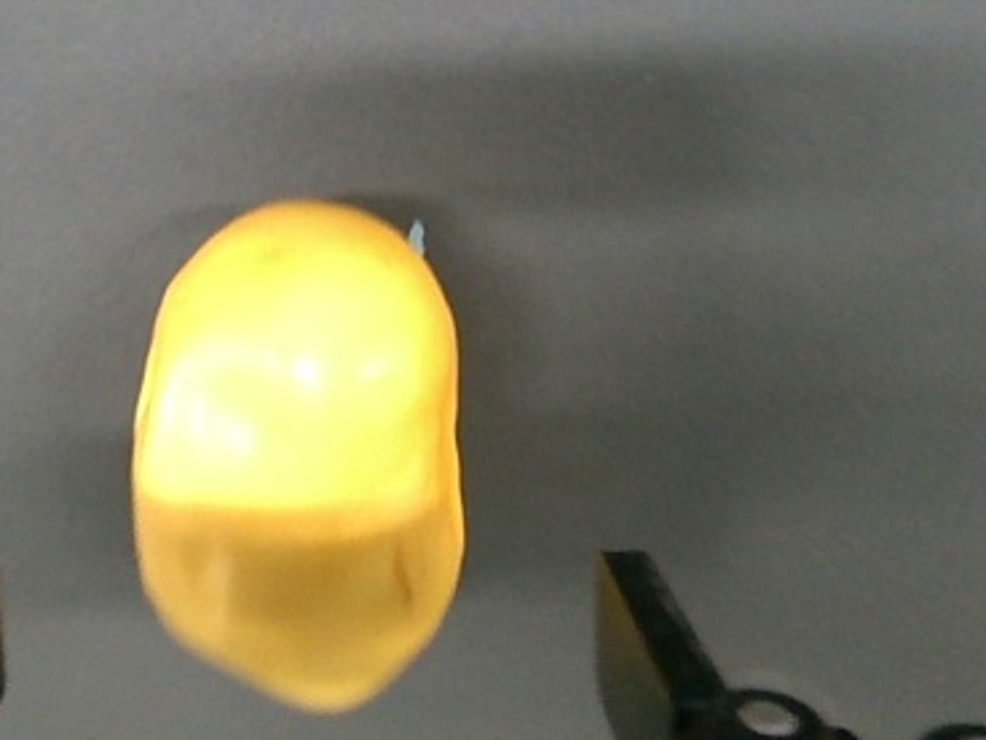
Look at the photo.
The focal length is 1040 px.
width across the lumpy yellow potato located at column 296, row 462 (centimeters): 5.1
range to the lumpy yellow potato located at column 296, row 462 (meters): 0.155
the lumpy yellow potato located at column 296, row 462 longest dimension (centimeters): 8.2
